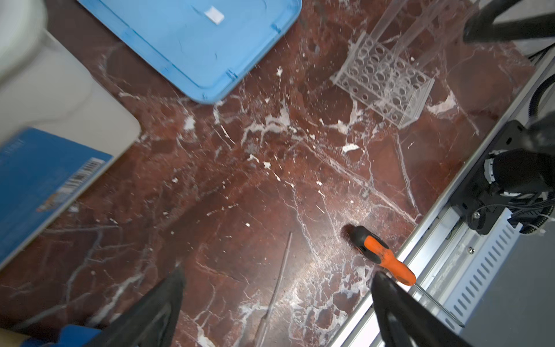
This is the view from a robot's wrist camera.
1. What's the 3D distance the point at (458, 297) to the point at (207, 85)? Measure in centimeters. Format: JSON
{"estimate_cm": 46.7}
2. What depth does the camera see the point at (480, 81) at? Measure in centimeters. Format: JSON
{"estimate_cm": 35.6}
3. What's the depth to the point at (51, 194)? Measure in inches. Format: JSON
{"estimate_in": 8.1}
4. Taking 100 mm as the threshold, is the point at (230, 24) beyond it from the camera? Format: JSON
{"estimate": true}
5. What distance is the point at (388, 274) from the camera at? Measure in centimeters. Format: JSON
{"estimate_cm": 27.9}
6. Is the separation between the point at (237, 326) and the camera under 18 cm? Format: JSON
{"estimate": false}
